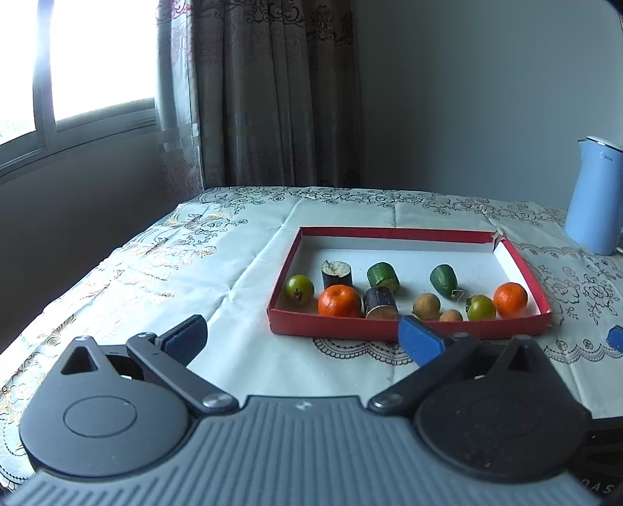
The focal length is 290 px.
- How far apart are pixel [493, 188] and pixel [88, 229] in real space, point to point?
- Measured in 3D, the distance from pixel [493, 188] to pixel [88, 229] is 151.9cm.
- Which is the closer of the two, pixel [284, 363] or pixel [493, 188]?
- For pixel [284, 363] versus pixel [493, 188], closer to the camera is pixel [284, 363].
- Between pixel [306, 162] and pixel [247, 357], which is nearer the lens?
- Weighing pixel [247, 357] against pixel [306, 162] for camera distance, the nearer is pixel [247, 357].
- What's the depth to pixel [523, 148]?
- The distance between the lens and pixel [523, 148] is 88.3cm.
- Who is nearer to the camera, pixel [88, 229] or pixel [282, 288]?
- Comparing how far pixel [88, 229] and pixel [282, 288] are from the camera, the nearer is pixel [282, 288].
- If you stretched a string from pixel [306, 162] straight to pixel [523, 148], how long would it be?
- The Euclidean distance from pixel [306, 162] to pixel [523, 148] measures 90.6cm.
